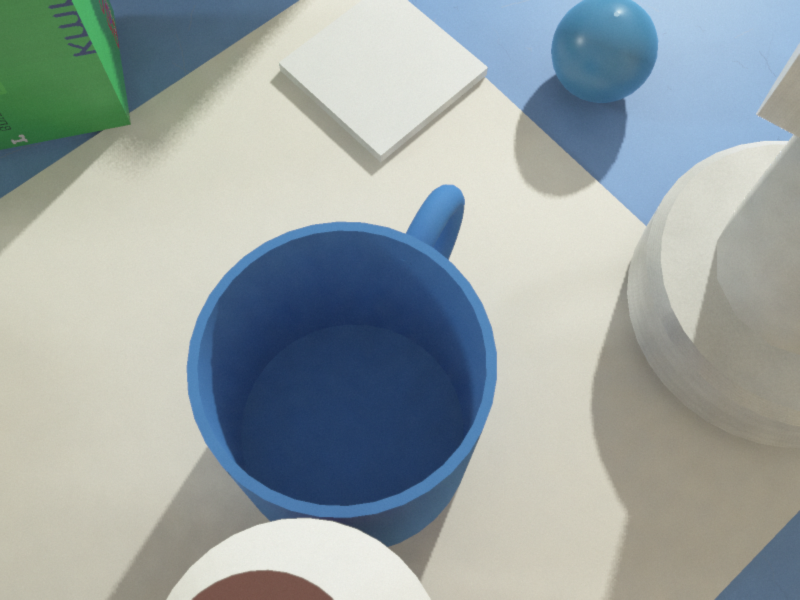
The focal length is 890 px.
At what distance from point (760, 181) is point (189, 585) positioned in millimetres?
216

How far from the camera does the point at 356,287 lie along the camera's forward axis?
0.30 meters

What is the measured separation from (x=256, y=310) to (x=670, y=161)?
0.19m

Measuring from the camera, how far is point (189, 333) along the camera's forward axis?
336 millimetres

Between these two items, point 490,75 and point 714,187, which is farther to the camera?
point 490,75

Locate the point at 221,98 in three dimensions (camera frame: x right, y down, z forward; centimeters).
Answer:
(-7.6, -8.5, 37.6)

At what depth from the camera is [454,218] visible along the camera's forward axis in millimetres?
301

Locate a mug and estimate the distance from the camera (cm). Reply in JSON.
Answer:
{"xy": [347, 372], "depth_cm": 32.7}

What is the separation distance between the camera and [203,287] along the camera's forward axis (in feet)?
1.12

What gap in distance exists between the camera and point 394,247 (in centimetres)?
26.5

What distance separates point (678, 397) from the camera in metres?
0.32

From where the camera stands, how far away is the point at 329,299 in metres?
0.31

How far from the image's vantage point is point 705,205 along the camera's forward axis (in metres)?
0.32

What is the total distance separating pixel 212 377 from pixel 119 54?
0.603 feet

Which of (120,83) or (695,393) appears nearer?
(695,393)

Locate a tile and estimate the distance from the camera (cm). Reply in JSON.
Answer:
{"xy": [383, 72], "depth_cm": 37.5}

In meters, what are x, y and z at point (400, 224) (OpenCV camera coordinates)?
(0.000, -0.030, 0.354)

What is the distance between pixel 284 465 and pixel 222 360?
57 mm

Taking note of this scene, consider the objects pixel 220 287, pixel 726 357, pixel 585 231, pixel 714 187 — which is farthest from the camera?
pixel 585 231
